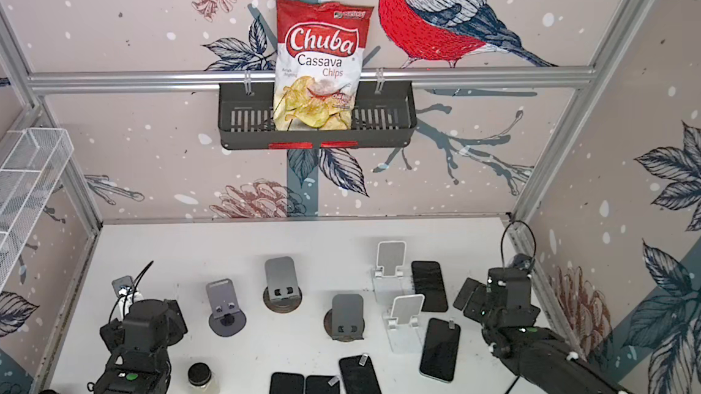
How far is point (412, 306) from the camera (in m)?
0.94
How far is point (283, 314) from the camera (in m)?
1.02
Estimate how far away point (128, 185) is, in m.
1.20
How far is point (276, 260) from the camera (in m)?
1.02
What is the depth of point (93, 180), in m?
1.18
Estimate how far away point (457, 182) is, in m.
1.20
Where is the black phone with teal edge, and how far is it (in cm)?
(438, 360), 111.8 cm
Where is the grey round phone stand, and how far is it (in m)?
(228, 319), 1.020 m
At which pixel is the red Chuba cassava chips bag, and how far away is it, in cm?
(315, 86), 87.4 cm
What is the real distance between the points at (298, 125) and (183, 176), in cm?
41.2
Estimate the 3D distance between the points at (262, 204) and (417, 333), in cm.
53.9
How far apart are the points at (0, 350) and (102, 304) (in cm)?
23.8
